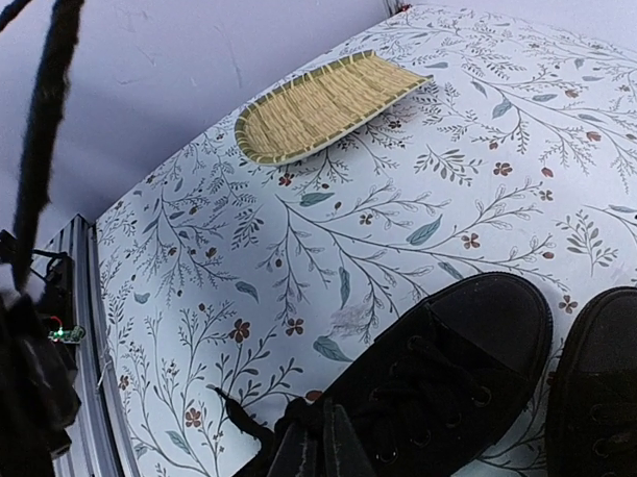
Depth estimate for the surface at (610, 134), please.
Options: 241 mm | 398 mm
241 mm
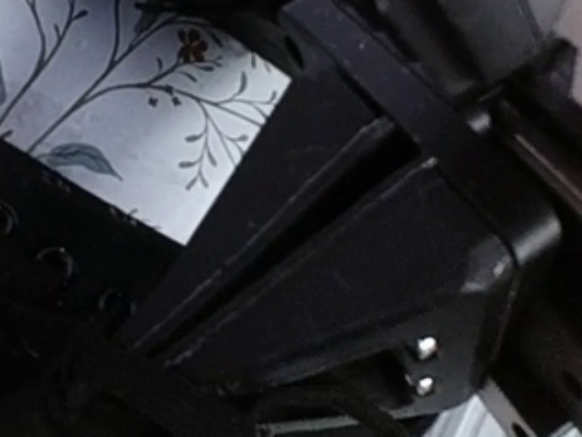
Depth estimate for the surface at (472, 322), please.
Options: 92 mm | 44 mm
92 mm
